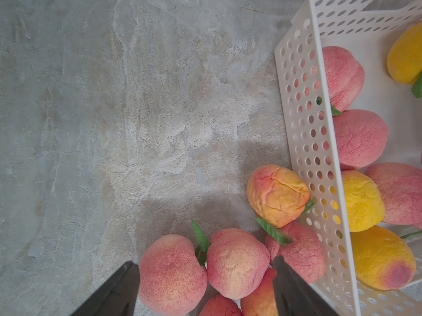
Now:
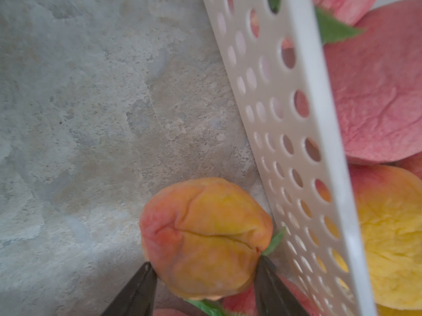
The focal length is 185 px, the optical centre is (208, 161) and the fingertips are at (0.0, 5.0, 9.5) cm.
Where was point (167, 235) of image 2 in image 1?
[268, 180]
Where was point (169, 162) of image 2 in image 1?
[250, 153]
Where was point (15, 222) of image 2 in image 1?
[172, 163]
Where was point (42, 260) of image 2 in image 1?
[177, 187]
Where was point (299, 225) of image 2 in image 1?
[315, 184]
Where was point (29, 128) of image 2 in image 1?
[195, 122]
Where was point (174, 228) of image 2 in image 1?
[271, 178]
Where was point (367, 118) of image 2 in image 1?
[343, 144]
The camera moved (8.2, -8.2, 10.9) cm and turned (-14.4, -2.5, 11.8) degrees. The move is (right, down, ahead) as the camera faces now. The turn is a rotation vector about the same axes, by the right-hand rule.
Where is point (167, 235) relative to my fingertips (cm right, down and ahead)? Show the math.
Same point in image 1: (268, 180)
Lens distortion: small
Corrected for the turn = (268, 180) rotated by (14.4, 2.5, -11.8) degrees = (276, 119)
Parallax in y = 119 - 235 = -116 px
Pixels from centre = 119 - 161 = -42 px
Depth = (focal length * move down - pixels from centre * move ahead) / parallax = (185 * (-8.2) - (-42) * 10.9) / (-116) = (-1517 - (-457.8)) / (-116) = -1059.2 / (-116) = 9.1 cm
Right of the camera: about -2.0 cm
Down from the camera: about 3.4 cm
From the fingertips = (right, down, depth) - fingertips = (-2.0, 3.4, 9.1) - (0.0, 5.0, 9.5) = (-2.0, -1.6, -0.4) cm
Is that point where the fingertips would close? maybe
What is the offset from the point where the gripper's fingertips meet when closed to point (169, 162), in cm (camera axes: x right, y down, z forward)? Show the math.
Same point in image 1: (250, 153)
Lens distortion: small
Corrected for the turn = (250, 153) rotated by (14.4, 2.5, -11.8) degrees = (253, 95)
Parallax in x = 253 - 169 = 84 px
Pixels from centre = 253 - 208 = 45 px
Depth = (focal length * move right - pixels from centre * move ahead) / parallax = (185 * 8.2 - 45 * 10.9) / 84 = (1517 - 490.5) / 84 = 1026.5 / 84 = 12.2 cm
Right of the camera = (x - centre x) * depth / focal length = (169 - 208) * 12.2 / 185 = -2.6 cm
Down from the camera = (y - centre y) * depth / focal length = (162 - 161) * 12.2 / 185 = 0.1 cm
From the fingertips = (right, down, depth) - fingertips = (-2.6, 0.1, 12.2) - (0.0, 5.0, 9.5) = (-2.6, -4.9, 2.7) cm
Is that point where the fingertips would close? no
